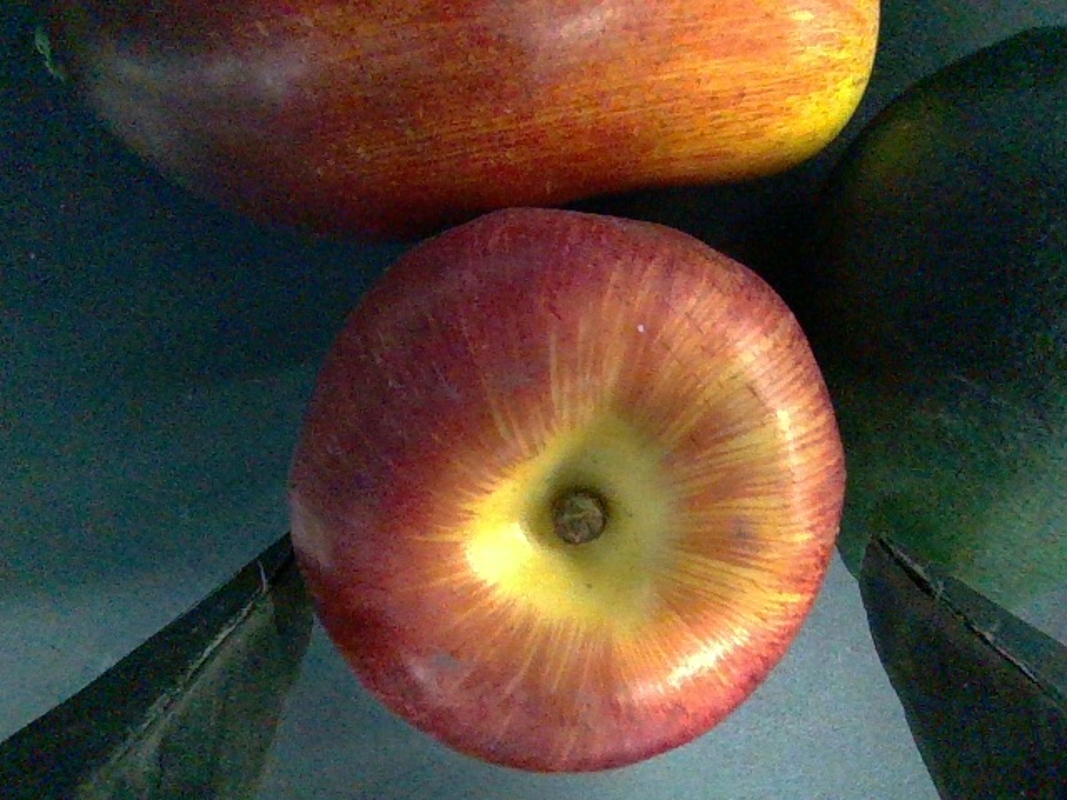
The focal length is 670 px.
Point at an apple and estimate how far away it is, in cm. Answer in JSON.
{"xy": [567, 494], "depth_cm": 7.7}
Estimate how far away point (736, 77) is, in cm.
8.2
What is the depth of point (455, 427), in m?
0.070
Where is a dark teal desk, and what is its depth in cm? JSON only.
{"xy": [134, 365], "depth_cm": 13.9}
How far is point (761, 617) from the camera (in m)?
0.073
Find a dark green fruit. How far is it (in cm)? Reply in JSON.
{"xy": [961, 319], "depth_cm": 8.5}
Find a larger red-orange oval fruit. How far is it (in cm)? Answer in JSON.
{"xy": [467, 99], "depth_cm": 7.9}
